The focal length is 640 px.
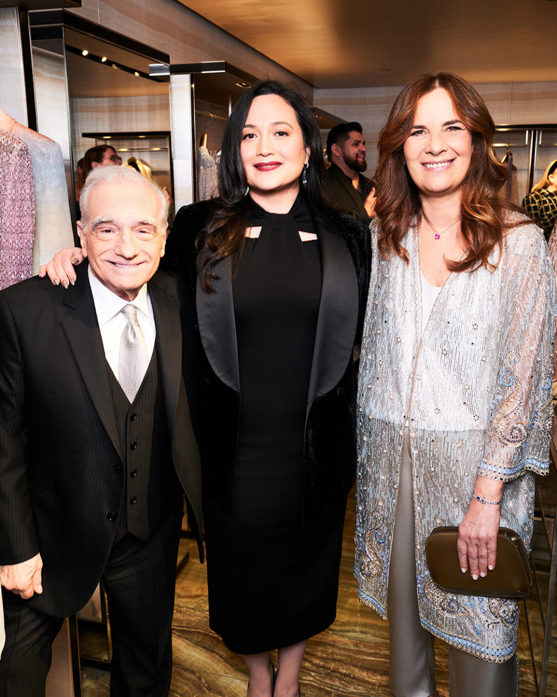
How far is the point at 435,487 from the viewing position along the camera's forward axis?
179cm

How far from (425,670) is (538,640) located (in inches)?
17.9

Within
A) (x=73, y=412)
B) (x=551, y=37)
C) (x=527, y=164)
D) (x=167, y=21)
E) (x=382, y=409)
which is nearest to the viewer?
(x=73, y=412)

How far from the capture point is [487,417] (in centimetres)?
172

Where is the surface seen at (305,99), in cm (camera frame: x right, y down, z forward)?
(8, -76, 196)

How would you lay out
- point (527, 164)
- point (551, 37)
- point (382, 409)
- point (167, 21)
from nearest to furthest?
point (382, 409), point (167, 21), point (551, 37), point (527, 164)

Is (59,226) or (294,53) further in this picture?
(294,53)

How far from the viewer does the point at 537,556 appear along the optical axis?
212 cm

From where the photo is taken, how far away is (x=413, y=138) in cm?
172

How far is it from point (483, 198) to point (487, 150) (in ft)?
0.42

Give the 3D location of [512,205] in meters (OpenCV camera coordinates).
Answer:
(0.64, -0.39, 1.75)

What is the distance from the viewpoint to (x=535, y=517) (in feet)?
7.44

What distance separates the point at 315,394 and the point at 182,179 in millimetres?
1839

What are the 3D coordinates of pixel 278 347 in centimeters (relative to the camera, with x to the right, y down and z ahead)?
(0, 0, 187)

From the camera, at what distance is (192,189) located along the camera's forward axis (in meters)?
3.34

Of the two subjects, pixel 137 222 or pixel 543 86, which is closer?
pixel 137 222

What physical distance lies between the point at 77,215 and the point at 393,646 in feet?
5.97

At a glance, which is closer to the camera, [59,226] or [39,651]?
[39,651]

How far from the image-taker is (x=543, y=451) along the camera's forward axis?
1.74 meters

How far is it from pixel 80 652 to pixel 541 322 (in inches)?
86.1

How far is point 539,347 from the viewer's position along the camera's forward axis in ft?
5.42

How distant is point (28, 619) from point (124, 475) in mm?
435

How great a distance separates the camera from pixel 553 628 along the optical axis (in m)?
1.93
